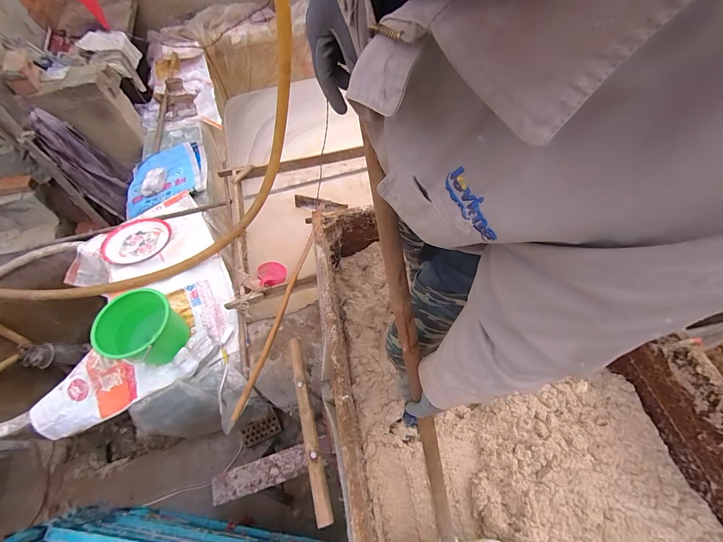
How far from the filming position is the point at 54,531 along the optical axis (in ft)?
3.557

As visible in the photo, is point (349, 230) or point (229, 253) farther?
point (229, 253)

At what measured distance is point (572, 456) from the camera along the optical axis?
3.161 ft

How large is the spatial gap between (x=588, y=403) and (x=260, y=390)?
135.8 cm

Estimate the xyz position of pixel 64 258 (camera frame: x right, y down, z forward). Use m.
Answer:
(-1.859, -0.078, 1.955)

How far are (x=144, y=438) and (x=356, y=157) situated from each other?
7.937ft

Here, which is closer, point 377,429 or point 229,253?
point 377,429

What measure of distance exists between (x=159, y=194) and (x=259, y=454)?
1.881m

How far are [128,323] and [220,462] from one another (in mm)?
1092

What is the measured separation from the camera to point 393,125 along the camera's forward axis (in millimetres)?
249

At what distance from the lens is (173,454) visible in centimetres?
202.0

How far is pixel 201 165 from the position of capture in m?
2.304

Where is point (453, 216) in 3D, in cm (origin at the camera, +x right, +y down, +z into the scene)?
(6.5, -3.9, 22.2)

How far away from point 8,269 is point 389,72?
8.965 ft

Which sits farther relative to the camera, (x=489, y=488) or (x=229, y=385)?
(x=229, y=385)

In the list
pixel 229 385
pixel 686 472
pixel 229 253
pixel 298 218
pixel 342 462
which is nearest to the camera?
pixel 342 462

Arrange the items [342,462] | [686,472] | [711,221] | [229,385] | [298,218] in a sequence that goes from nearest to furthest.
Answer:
[711,221] → [342,462] → [686,472] → [229,385] → [298,218]

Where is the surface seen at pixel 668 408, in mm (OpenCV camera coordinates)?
(950, 424, 967)

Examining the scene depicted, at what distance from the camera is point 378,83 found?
175 millimetres

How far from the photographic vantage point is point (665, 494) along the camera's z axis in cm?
91.0

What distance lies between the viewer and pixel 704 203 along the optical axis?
12.2cm

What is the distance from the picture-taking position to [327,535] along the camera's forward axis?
1.657 metres

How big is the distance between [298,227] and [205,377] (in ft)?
3.309
